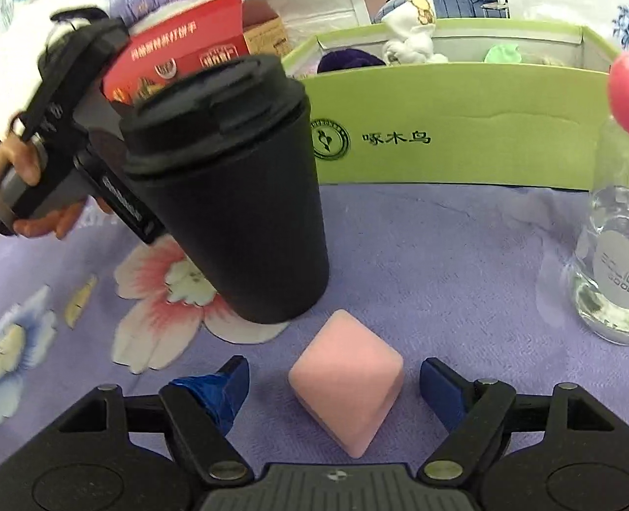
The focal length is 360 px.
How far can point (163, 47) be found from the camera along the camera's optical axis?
0.36 m

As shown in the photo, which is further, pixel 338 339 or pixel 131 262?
pixel 131 262

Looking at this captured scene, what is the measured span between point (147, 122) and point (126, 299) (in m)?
0.16

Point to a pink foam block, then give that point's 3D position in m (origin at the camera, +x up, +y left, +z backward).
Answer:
[346, 391], at (-0.043, -0.010, -0.112)

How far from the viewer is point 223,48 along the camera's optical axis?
342 millimetres

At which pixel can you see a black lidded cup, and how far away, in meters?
(235, 189), 0.129 meters

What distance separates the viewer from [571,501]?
0.123ft

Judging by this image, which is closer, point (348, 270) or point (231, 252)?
point (231, 252)

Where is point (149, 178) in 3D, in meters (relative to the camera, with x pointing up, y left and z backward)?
(0.029, 0.063, -0.128)

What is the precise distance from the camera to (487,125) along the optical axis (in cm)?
19.9

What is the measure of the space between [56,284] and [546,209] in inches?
15.67

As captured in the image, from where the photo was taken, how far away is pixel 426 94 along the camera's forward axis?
0.20 meters

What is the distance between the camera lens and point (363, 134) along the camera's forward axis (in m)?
0.23

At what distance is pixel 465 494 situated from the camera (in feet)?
0.15

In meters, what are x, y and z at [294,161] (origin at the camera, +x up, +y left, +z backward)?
(0.036, 0.008, -0.138)

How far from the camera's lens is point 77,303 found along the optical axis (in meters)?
0.25

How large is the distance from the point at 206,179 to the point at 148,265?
0.532ft

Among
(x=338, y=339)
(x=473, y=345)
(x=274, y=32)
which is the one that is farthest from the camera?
(x=274, y=32)

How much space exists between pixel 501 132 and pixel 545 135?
0.095ft
